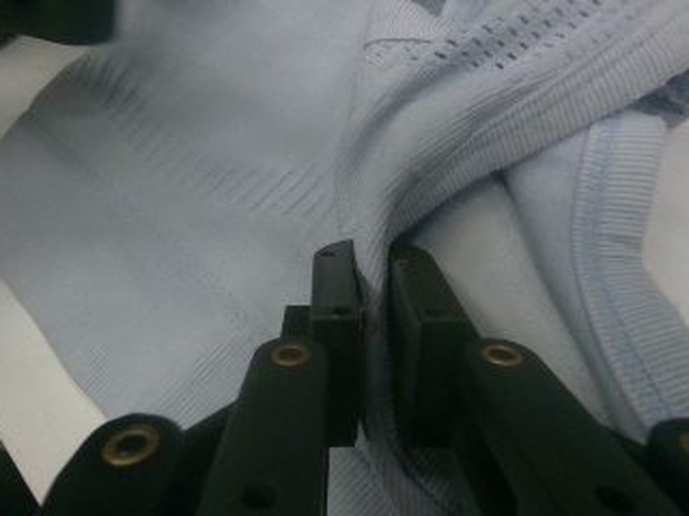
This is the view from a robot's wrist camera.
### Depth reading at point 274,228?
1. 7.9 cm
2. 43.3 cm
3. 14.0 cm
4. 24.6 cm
3

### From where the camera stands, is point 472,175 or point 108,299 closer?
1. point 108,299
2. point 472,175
2

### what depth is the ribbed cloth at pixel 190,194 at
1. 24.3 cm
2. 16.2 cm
2

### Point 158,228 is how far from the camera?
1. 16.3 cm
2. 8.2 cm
1

